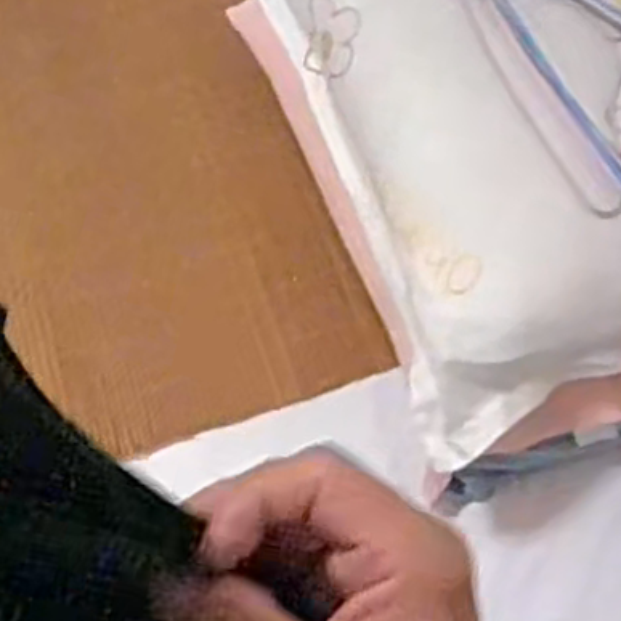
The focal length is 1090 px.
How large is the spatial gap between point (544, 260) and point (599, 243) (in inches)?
1.84

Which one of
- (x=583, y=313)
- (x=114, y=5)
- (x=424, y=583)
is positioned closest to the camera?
(x=424, y=583)

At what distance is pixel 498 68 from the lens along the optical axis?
947mm

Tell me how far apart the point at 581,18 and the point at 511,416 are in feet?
1.31

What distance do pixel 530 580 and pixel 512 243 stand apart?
0.30 meters

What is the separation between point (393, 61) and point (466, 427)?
344 millimetres

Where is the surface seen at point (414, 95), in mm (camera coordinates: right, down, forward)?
(92, -191, 962)

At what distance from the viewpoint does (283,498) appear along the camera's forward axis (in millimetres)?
326

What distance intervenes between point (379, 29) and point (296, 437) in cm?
39.4

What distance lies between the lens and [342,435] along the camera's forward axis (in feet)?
3.49

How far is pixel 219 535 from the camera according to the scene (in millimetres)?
322

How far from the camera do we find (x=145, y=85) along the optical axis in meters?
1.84

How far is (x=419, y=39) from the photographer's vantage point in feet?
3.23

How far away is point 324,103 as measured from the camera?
1.10 m

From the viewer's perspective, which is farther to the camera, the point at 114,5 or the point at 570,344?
the point at 114,5

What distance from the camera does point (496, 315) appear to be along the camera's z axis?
0.87m

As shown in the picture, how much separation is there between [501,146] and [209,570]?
0.65 metres

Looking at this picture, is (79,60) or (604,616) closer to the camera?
(604,616)

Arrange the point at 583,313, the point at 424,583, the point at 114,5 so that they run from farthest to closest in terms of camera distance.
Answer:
the point at 114,5
the point at 583,313
the point at 424,583

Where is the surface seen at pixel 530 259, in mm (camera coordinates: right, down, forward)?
(176, -41, 862)

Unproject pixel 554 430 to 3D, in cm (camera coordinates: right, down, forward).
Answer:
(22.2, 11.0, 98.2)

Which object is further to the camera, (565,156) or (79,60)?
(79,60)

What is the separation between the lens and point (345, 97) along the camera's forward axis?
3.431ft
